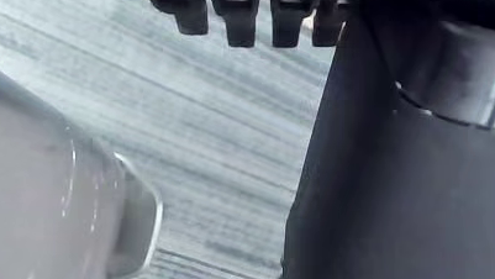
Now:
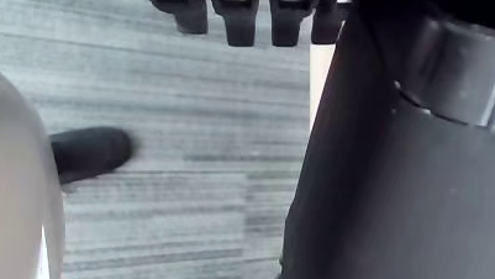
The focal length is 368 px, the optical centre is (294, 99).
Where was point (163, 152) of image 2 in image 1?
[184, 228]
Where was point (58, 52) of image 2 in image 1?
[116, 80]
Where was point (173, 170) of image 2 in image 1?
[188, 256]
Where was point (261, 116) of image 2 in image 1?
hidden
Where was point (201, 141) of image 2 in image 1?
[232, 228]
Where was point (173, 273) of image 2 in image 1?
out of view
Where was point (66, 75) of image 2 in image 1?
[113, 107]
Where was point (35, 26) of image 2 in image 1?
[104, 46]
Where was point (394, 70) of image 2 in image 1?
on the gripper
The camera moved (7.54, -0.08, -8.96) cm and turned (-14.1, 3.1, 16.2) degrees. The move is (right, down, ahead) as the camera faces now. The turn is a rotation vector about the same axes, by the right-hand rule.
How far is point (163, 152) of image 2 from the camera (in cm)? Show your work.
In image 1: (184, 228)
Lens distortion: small
With the camera's turn undone = (184, 228) rotated by (14.1, -3.1, -16.2) degrees = (196, 161)
Parallax in x = 196 − 163 = 33 px
Pixels from centre = 196 − 294 = -98 px
Depth = (focal length × move right − pixels from centre × move ahead) / parallax = (368 × 7.54 − (-98) × (-8.96)) / 33 = (2774.72 − 878.08) / 33 = 1896.64 / 33 = 57.5 cm
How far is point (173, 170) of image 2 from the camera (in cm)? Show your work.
In image 1: (188, 256)
Lens distortion: small
With the camera's turn undone = (188, 256) rotated by (14.1, -3.1, -16.2) degrees = (208, 184)
Parallax in x = 208 − 173 = 35 px
Pixels from centre = 208 − 294 = -86 px
Depth = (focal length × move right − pixels from centre × move ahead) / parallax = (368 × 7.54 − (-86) × (-8.96)) / 35 = (2774.72 − 770.56) / 35 = 2004.16 / 35 = 57.3 cm
